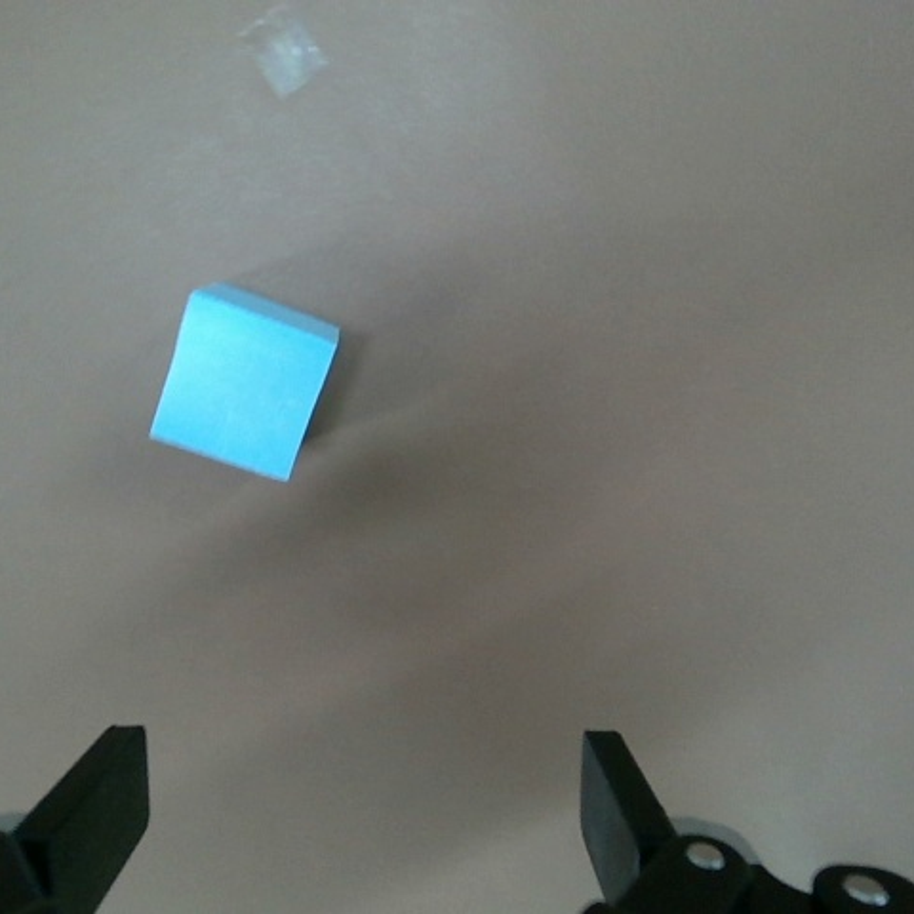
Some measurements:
[request] What's the lateral misalignment of the small sky-blue matte foam cube relative to the jaws?
[reply] Left: 5.4 centimetres
[request] Looking down the gripper's axis, how far ahead of the tips is the small sky-blue matte foam cube?
[reply] About 13.7 centimetres
